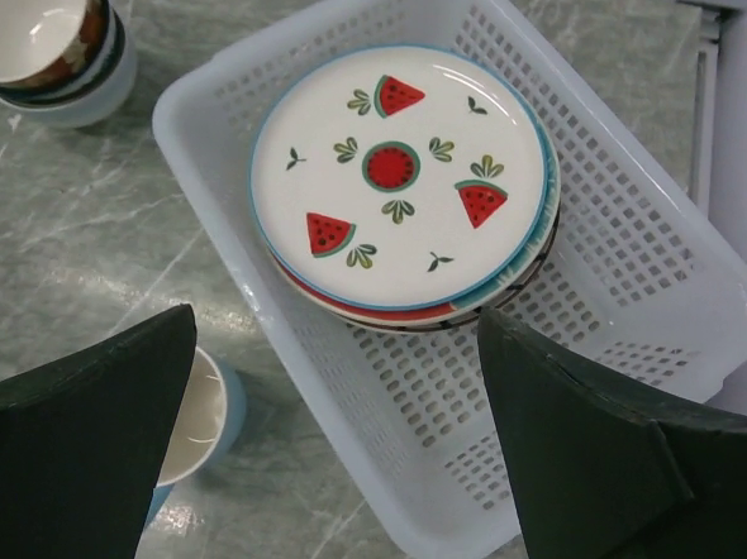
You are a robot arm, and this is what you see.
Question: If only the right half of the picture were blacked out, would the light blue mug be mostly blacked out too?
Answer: No

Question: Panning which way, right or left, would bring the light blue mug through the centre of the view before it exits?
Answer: Left

